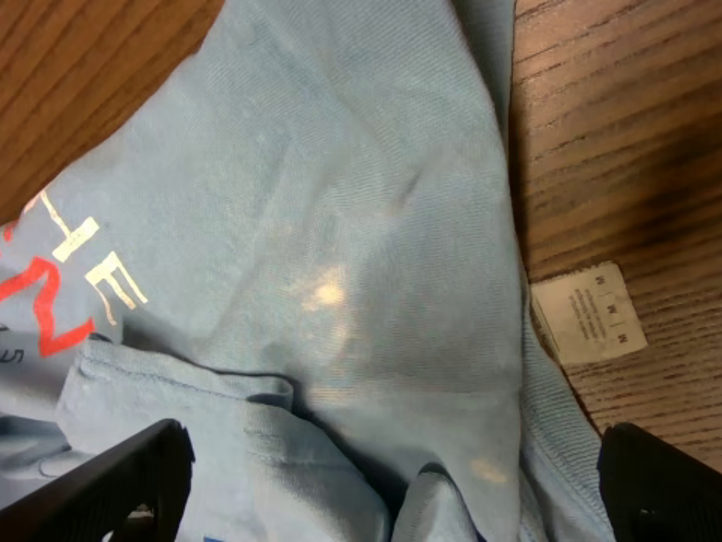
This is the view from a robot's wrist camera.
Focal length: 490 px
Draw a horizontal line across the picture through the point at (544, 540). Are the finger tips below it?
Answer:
no
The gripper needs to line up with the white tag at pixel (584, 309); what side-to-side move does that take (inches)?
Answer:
right: 2.1 in
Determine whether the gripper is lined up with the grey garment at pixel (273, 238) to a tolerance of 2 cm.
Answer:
no
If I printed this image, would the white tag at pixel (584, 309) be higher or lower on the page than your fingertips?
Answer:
higher
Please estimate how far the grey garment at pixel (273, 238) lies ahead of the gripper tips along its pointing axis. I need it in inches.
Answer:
3.1 in
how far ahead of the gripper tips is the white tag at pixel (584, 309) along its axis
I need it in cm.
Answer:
4.6 cm
